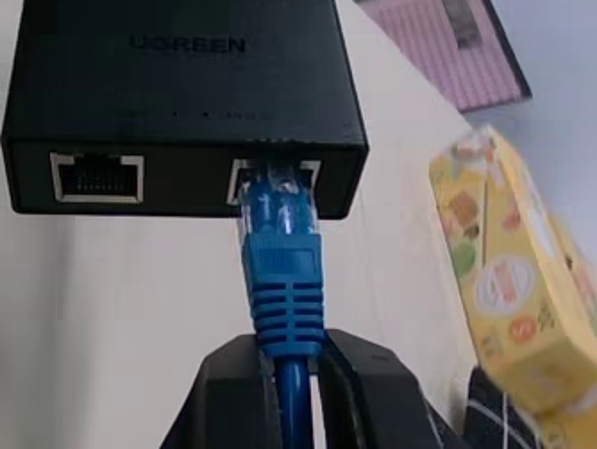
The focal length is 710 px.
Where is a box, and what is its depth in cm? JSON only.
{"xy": [537, 344], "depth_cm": 42.7}
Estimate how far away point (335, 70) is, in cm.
13.1
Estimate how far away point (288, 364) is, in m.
0.10
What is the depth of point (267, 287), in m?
0.10
